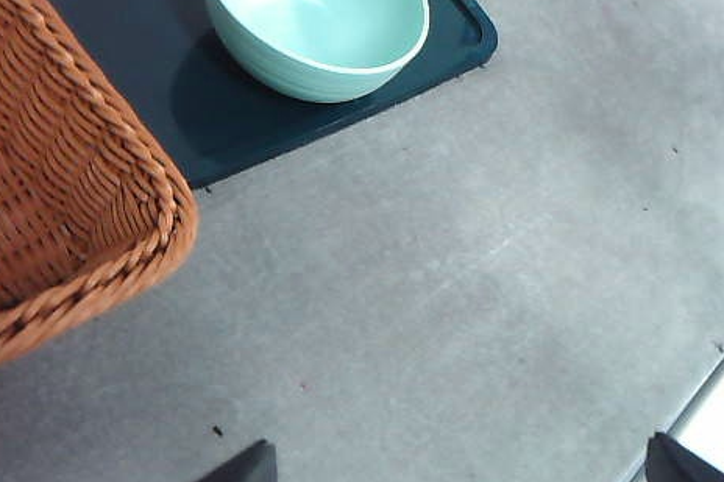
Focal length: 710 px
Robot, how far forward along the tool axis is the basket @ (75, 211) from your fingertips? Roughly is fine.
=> 19 centimeters
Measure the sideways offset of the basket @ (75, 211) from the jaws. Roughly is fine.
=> 17 centimeters left
